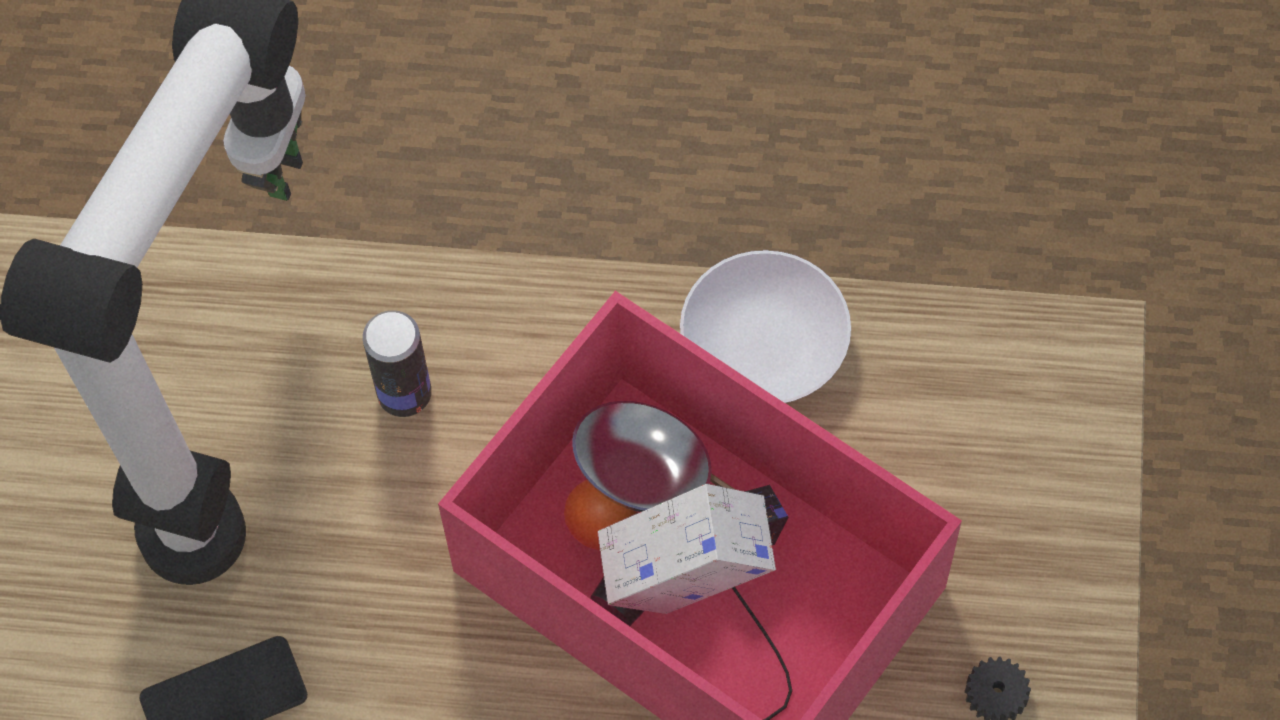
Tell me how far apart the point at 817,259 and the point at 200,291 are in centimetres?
111.8

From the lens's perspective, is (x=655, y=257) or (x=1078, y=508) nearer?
(x=1078, y=508)

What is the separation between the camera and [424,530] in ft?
8.496

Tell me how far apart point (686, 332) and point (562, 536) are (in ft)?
0.759

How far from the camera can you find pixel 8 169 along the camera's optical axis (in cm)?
367.6

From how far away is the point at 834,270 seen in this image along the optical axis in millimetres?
3590

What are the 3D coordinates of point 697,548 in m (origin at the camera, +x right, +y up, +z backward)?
(0.049, -0.160, -2.332)

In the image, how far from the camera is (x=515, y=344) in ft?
8.758

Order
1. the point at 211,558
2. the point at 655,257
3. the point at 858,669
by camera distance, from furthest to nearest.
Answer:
the point at 655,257 → the point at 211,558 → the point at 858,669

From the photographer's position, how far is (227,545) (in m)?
2.549

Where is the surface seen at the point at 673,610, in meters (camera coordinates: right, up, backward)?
(0.030, -0.223, -2.440)

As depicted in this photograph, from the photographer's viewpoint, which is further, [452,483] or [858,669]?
[452,483]

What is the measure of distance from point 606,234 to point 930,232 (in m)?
0.427

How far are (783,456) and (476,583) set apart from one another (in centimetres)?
30.9

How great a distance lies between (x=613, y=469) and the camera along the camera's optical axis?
2513 mm

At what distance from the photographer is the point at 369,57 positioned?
147.21 inches

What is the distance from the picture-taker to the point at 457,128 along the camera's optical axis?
369.0 cm
